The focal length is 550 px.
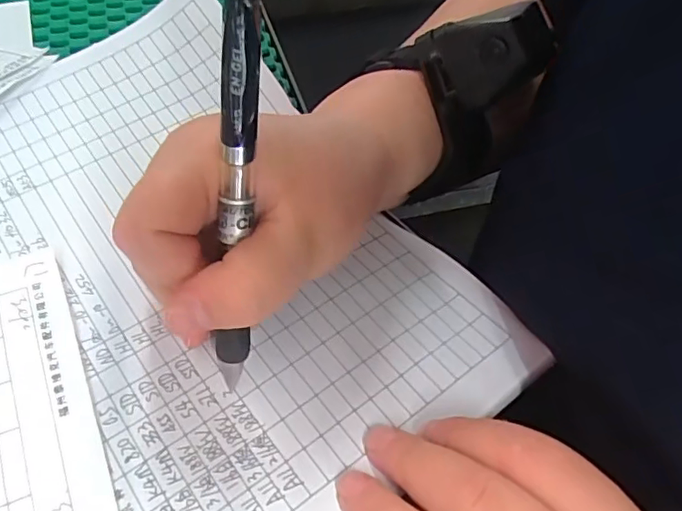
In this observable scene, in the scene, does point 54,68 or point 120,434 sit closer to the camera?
point 120,434

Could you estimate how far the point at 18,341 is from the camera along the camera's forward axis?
181 millimetres

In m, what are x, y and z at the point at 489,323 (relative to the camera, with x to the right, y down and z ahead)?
(0.058, 0.026, 0.235)

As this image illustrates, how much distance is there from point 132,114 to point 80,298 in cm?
10.4

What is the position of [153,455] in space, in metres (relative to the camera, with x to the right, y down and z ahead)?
(-0.063, 0.068, 0.182)

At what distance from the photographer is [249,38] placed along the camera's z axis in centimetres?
14.6

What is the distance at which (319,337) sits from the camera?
218 millimetres

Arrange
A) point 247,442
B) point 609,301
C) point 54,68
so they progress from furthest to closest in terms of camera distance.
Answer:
point 54,68
point 609,301
point 247,442

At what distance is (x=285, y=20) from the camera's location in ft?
2.204

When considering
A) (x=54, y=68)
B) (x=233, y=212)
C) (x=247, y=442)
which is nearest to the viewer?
(x=233, y=212)

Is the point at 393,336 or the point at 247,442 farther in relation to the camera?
the point at 393,336

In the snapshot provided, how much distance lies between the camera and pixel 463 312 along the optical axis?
0.780 ft

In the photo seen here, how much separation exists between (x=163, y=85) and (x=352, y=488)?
21.2 centimetres

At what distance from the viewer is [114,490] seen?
0.172 meters

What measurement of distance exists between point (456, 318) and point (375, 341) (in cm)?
3.6

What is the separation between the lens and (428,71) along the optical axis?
0.789 feet

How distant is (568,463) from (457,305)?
8.6 cm

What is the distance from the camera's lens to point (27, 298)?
0.189 metres

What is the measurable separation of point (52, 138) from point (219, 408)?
0.158m

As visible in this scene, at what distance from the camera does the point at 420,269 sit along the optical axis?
24.8 centimetres

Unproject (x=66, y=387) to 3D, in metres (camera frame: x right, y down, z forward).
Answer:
(-0.094, 0.046, 0.179)

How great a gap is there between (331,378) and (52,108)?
192 mm
